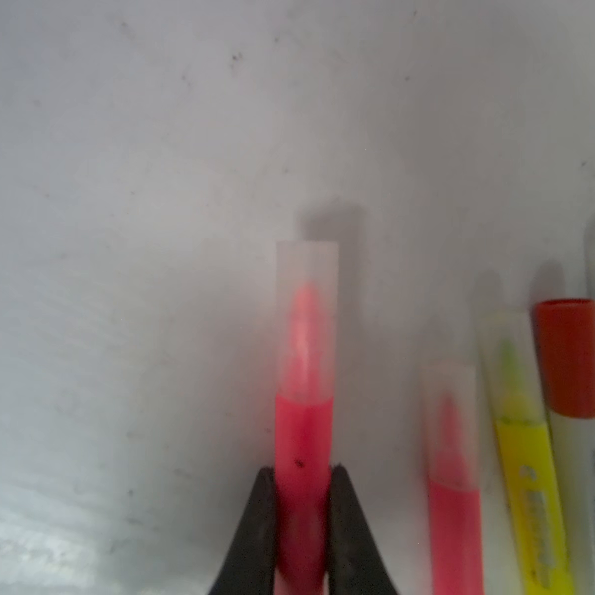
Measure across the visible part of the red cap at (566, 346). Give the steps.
Actual span ≈ 3.9 cm
Opposite edges: (563, 299), (572, 417)
Span in pixels = sqrt((572 - 563)^2 + (417 - 299)^2) = 118 px
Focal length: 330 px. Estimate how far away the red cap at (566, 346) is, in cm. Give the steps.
Depth = focal length * actual span / span in pixels = 330 * 3.9 / 118 = 10.9 cm
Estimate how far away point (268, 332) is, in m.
0.095
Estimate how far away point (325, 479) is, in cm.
8.1
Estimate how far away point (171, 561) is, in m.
0.090
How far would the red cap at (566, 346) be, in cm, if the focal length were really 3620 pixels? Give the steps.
Depth = focal length * actual span / span in pixels = 3620 * 3.9 / 118 = 119.6 cm
